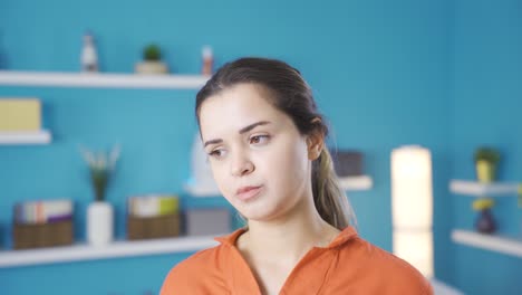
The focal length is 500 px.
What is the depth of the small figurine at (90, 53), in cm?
208.4
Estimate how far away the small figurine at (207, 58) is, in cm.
222.3
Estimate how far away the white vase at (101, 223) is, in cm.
209.0
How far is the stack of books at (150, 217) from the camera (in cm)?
217.0
